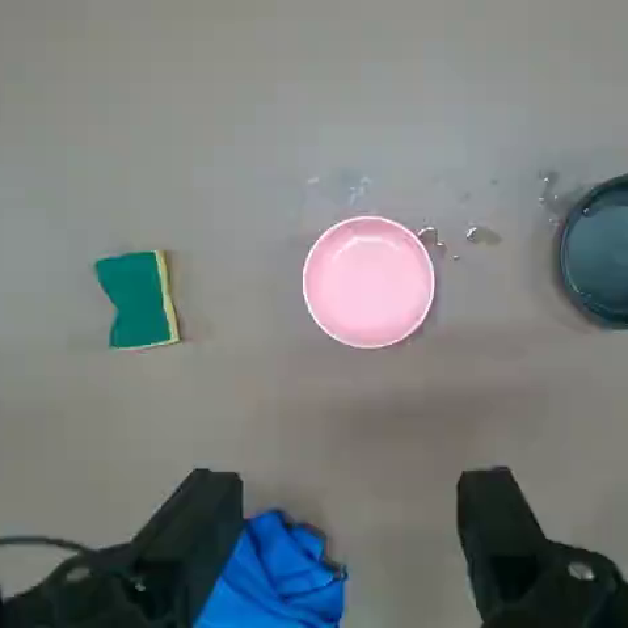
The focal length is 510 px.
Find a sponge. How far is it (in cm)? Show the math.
Pixel: (137, 300)
Edge pixels: (128, 253), (145, 348)
Size in pixels = sqrt((145 - 128)^2 + (348 - 253)^2) = 97 px
Real size ≈ 10.5 cm
Depth = focal length * real size / size in pixels = 510 * 10.5 / 97 = 55.2 cm
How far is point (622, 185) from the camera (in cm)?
53.6
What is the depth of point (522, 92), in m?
0.538
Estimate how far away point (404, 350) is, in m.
0.581
